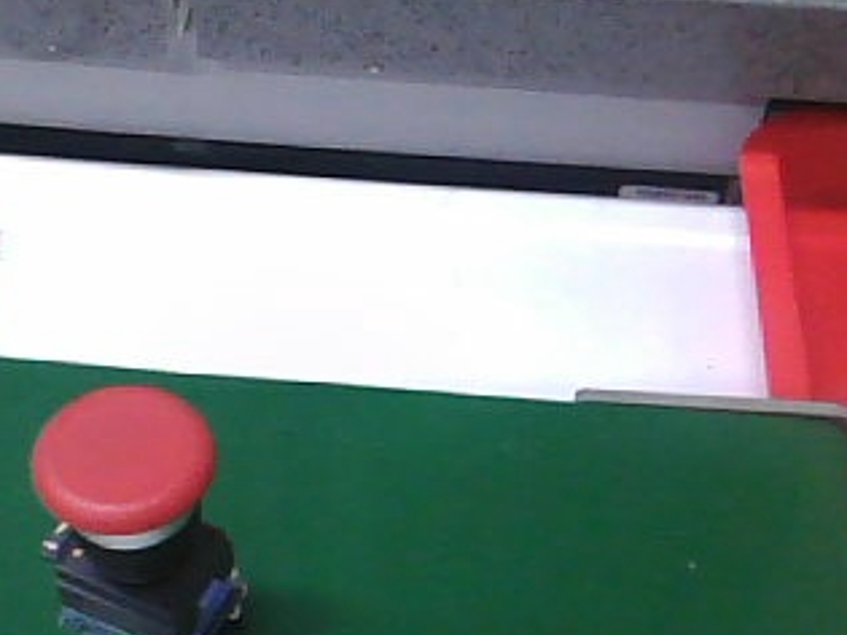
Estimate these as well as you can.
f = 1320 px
How broad is the red button seen at [125, 461] (millimeters)?
about 35 millimeters
distance from camera to the red button seen at [125, 461] (millimeters)?
about 256 millimeters
